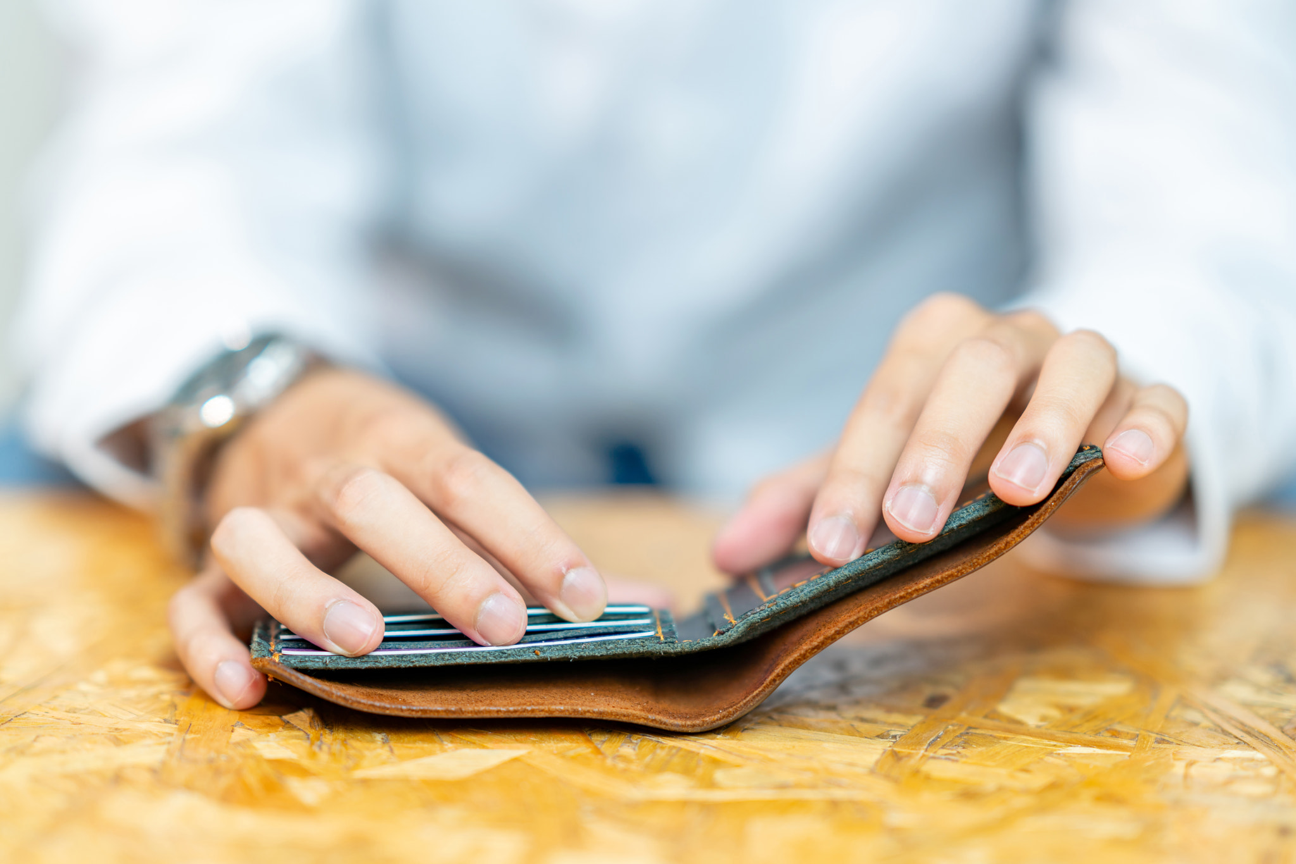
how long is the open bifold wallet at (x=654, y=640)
Roughly 18.0 cm.
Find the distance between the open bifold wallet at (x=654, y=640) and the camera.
It's about 24.5 cm away.
